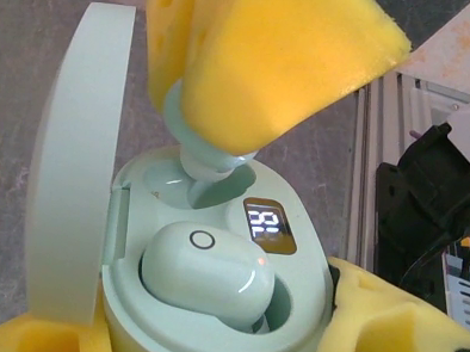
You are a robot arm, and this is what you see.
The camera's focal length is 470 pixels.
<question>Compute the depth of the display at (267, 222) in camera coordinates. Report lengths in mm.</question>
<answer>89 millimetres</answer>
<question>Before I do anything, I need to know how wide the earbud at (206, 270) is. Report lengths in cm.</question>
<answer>1.3 centimetres</answer>
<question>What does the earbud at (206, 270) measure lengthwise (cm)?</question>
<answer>2.0 centimetres</answer>
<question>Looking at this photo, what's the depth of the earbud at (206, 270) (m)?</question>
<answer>0.068 metres</answer>
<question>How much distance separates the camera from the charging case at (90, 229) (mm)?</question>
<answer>60 millimetres</answer>
